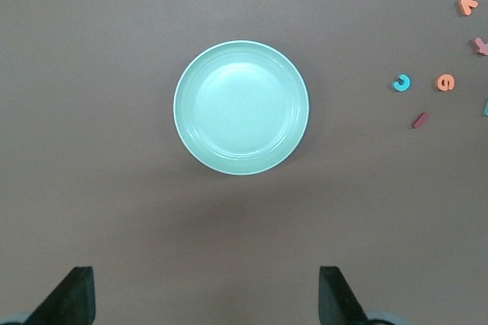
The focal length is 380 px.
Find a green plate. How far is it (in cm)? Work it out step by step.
Pixel: (241, 96)
Endpoints: (174, 107), (308, 107)
Apparent size = 308 - 174 = 134 px
True size ≈ 19.6 cm
Distance = focal length * true size / apparent size = 380 * 19.6 / 134 = 55.6 cm
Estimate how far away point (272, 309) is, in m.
0.63
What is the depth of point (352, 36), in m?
0.56
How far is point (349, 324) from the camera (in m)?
0.11
